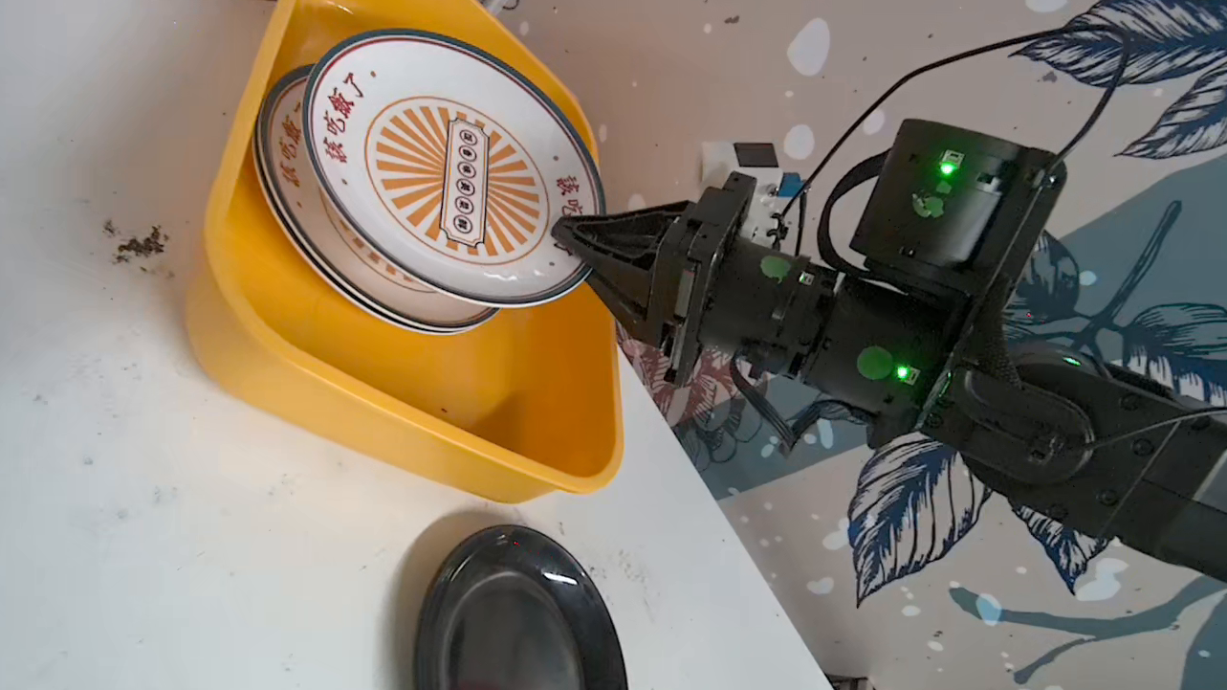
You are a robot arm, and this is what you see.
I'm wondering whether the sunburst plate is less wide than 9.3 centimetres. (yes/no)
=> No
